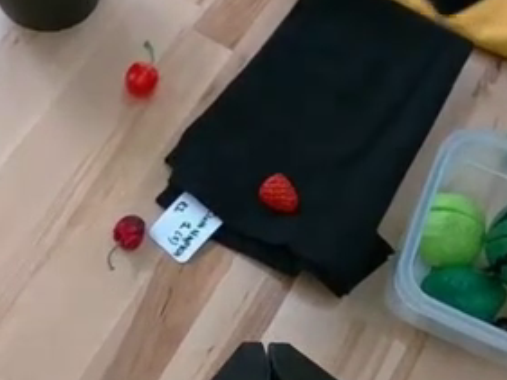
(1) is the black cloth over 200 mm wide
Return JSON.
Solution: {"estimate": false}
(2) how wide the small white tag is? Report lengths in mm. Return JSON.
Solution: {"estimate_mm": 40}
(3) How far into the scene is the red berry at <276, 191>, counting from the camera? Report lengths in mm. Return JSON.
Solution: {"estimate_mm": 404}
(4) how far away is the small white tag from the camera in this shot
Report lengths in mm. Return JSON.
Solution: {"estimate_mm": 412}
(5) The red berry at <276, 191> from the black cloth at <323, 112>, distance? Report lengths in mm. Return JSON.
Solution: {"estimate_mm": 82}
